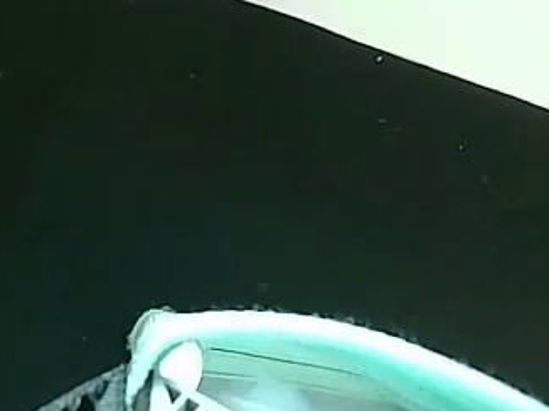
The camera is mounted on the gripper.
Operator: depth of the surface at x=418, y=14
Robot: 35.1 centimetres
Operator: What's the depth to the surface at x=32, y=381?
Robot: 26.6 centimetres
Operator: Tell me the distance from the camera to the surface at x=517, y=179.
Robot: 34.5 centimetres
